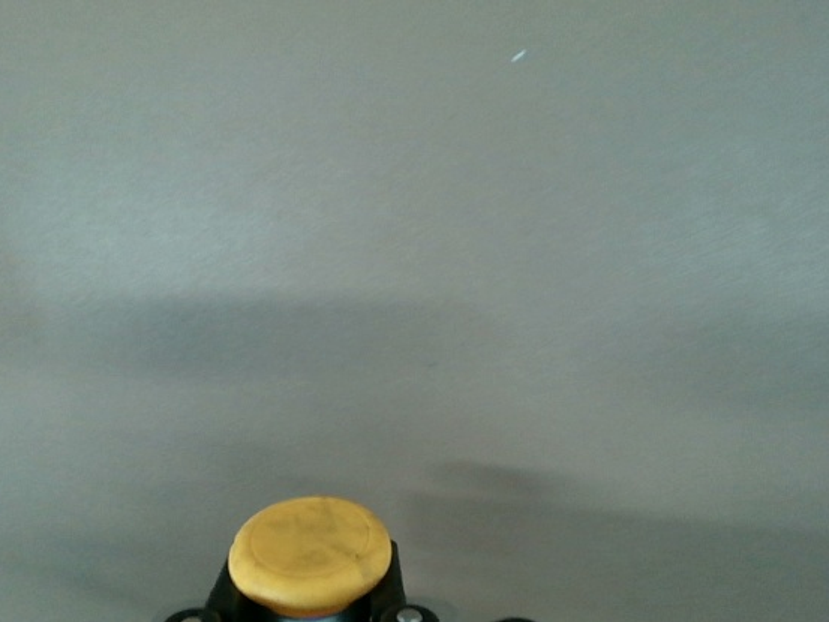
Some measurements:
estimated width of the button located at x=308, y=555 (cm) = 3.9
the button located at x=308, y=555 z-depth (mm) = 138
